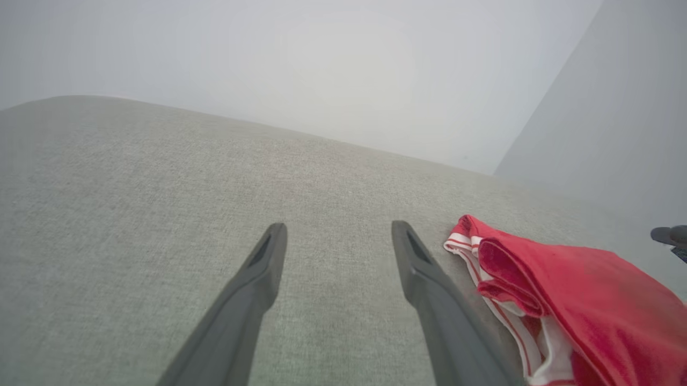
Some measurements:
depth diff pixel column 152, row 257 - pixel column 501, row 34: -340 mm
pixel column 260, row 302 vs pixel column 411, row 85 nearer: pixel column 260, row 302
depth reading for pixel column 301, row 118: 595 mm
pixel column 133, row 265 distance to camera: 169 mm
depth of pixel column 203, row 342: 58 mm
